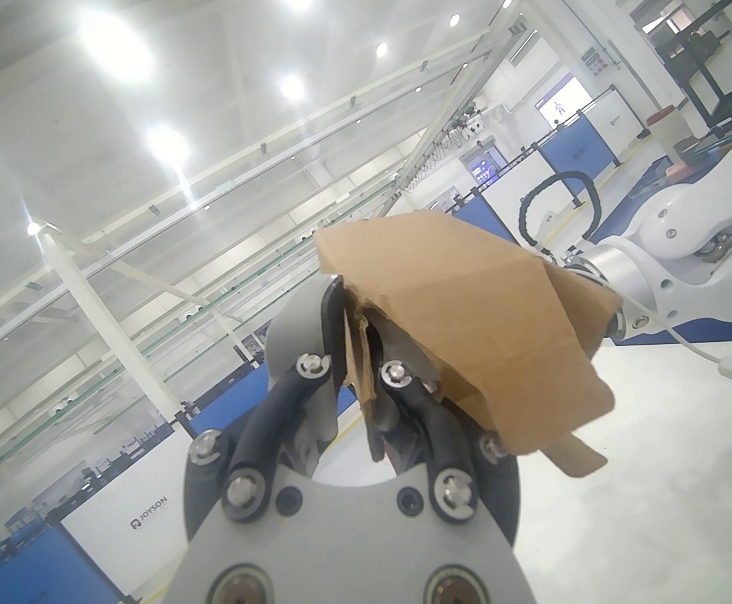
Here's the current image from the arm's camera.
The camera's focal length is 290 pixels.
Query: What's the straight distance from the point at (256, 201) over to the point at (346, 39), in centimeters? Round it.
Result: 315 centimeters
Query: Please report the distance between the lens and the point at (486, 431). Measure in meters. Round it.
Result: 0.08 meters
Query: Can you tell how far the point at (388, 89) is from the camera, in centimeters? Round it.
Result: 514 centimeters
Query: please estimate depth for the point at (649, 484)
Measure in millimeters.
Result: 320 millimeters
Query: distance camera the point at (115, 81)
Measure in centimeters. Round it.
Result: 298 centimeters
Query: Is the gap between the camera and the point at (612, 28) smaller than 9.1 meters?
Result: yes
